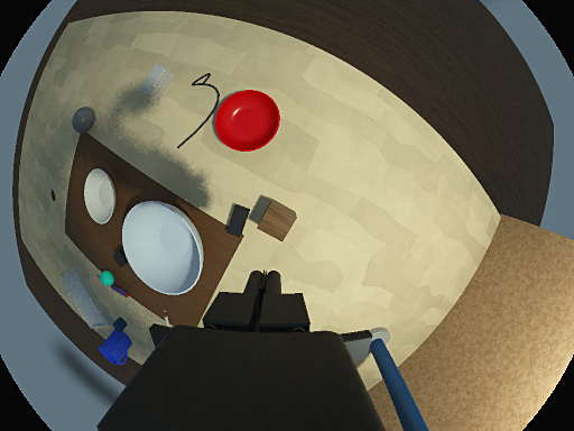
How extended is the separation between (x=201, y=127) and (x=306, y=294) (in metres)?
0.39

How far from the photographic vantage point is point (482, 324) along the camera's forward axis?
29.8 centimetres

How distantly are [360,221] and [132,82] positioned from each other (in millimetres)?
581

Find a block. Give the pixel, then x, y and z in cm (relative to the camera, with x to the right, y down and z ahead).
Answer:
(238,220), at (-8.4, 0.9, 33.7)

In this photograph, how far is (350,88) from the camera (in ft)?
0.99

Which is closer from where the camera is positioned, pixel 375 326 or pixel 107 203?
pixel 107 203

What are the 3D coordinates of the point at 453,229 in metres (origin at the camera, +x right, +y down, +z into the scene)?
(0.415, 0.035, 0.372)

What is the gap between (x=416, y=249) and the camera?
1.244ft

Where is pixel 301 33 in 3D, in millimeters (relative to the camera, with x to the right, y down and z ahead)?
(94, -1228, 936)

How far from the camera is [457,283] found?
414mm

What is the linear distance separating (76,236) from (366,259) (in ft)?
2.61

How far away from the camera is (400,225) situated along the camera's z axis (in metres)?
0.36

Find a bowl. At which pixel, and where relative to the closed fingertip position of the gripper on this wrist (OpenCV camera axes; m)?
(247,120), offset (-0.052, -0.215, 0.168)

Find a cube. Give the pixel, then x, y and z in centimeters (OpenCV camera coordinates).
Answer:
(277,220), at (-1.5, 0.8, 30.8)

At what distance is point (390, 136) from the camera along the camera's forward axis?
12.75 inches

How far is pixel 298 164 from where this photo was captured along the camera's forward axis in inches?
13.15

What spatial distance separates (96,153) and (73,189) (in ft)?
0.53

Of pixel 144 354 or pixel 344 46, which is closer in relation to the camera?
pixel 144 354

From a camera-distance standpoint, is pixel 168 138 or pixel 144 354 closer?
pixel 168 138

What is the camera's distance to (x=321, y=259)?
1.232 feet
